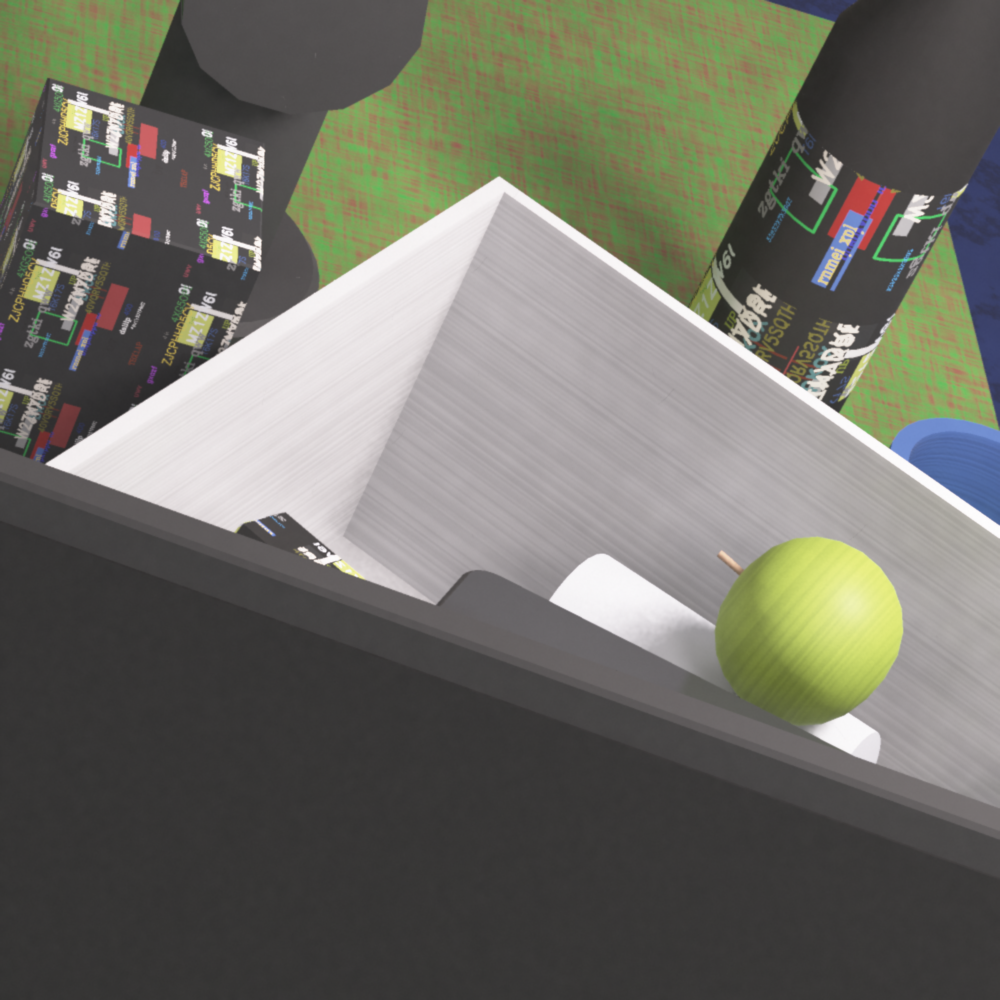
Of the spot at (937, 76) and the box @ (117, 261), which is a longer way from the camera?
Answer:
the spot at (937, 76)
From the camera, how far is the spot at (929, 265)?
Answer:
approximately 174 cm
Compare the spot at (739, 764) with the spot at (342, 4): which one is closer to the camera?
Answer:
the spot at (739, 764)
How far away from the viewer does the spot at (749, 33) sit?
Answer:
approximately 184 cm
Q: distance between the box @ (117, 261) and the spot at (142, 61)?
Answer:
approximately 45 cm
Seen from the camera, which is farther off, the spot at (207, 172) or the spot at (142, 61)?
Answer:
the spot at (142, 61)
